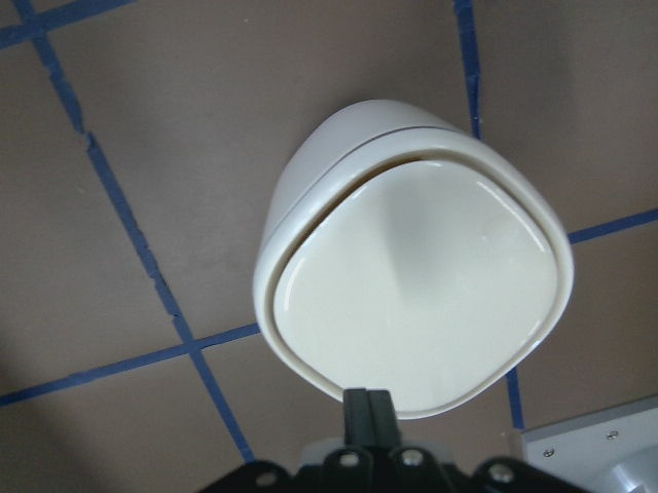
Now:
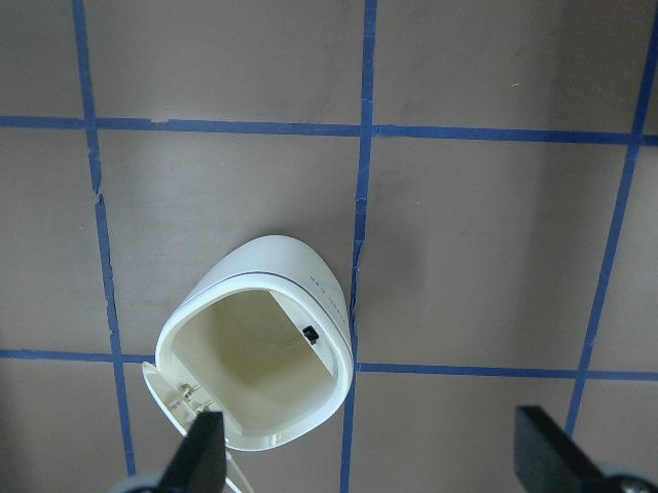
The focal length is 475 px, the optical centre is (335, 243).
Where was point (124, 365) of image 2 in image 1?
[204, 351]
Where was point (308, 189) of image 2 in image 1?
[381, 20]
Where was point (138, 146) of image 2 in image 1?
[113, 37]
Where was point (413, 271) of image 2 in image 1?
[558, 98]
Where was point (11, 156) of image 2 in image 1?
out of view
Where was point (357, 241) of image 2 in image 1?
[470, 78]
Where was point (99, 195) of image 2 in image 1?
[87, 135]
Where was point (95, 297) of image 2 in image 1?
[135, 279]
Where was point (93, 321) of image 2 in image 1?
[145, 311]
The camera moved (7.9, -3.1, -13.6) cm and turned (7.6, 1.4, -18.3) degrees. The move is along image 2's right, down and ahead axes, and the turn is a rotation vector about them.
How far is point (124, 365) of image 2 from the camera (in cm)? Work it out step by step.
Match in image 1: (204, 351)
Lens distortion: small
Corrected for the turn = (204, 351) rotated by (-7.6, -1.4, 18.3) degrees = (148, 368)
Shift in x = 148 - 124 = 24 px
Pixels from centre = 148 - 335 = -187 px
Depth = (focal length × move right - pixels from centre × move ahead) / shift = (475 × 7.9 - (-187) × (-13.6)) / 24 = (3752.5 - 2543.2) / 24 = 1209.3 / 24 = 50.4 cm
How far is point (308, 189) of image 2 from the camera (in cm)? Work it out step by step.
Match in image 1: (381, 20)
Lens distortion: small
Corrected for the turn = (381, 20) rotated by (-7.6, -1.4, 18.3) degrees = (422, 115)
Shift in x = 422 - 308 = 114 px
Pixels from centre = 422 - 335 = 87 px
Depth = (focal length × move right - pixels from centre × move ahead) / shift = (475 × 7.9 - 87 × (-13.6)) / 114 = (3752.5 - (-1183.2)) / 114 = 4935.7 / 114 = 43.3 cm
